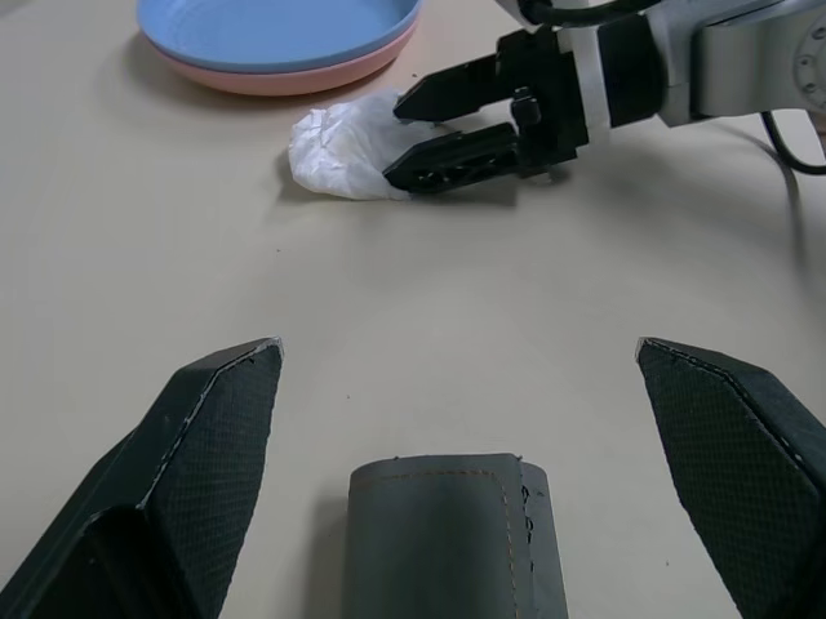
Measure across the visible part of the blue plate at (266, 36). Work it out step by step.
Physical span ≈ 16.5 cm
Edge pixels: (147, 36), (396, 36)
Apparent span = 396 - 147 = 249 px
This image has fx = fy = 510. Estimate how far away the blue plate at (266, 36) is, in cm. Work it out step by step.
Distance from the camera = focal length · physical span / apparent span = 510 · 16.5 / 249 = 33.8 cm
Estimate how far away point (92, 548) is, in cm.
5.4
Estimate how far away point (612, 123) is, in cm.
24.9
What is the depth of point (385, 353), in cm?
21.5
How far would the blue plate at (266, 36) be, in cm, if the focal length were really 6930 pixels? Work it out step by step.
Distance from the camera = focal length · physical span / apparent span = 6930 · 16.5 / 249 = 459.2 cm
